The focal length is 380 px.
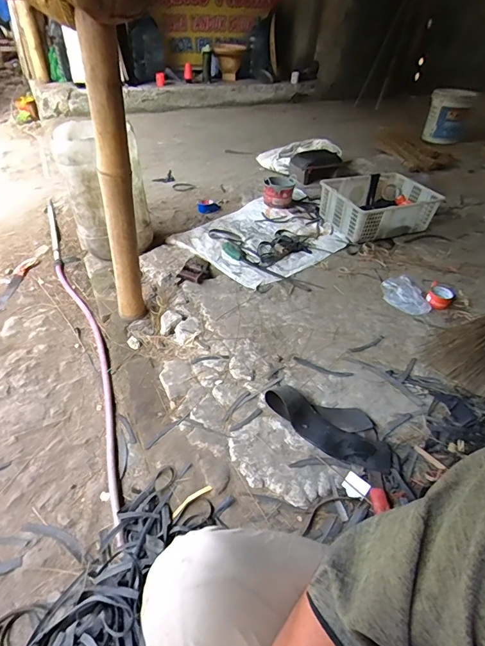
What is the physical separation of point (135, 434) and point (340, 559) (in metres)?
0.778

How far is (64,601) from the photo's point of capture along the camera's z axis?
732 mm

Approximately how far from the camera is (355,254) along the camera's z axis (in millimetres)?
1591

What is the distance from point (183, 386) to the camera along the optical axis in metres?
1.037

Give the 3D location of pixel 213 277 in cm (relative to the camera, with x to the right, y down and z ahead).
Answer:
(-10.2, -16.2, 137.1)

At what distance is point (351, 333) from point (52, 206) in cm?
154.6

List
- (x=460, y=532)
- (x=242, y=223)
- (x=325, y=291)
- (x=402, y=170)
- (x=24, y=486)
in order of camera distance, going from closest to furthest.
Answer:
(x=460, y=532) < (x=24, y=486) < (x=325, y=291) < (x=242, y=223) < (x=402, y=170)

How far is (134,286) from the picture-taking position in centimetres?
116.8

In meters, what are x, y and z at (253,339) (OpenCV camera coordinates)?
(0.032, 0.051, 1.160)

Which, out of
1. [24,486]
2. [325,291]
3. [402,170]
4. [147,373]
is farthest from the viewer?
[402,170]

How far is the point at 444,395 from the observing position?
1036mm

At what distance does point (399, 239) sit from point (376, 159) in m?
0.819

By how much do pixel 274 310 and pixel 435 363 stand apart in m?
0.511

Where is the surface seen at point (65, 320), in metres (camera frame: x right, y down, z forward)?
(-0.614, -0.008, 1.316)

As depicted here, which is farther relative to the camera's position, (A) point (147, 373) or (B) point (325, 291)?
(B) point (325, 291)

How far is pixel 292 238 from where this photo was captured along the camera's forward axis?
1626 millimetres

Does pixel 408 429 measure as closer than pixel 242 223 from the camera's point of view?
Yes

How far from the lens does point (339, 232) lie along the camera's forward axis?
1.672 meters

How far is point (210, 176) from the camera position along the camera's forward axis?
6.821 ft

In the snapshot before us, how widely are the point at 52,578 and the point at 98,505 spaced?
0.509 ft

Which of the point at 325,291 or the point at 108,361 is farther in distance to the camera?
the point at 325,291

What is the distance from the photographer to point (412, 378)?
1.096 metres

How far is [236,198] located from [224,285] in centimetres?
71.7
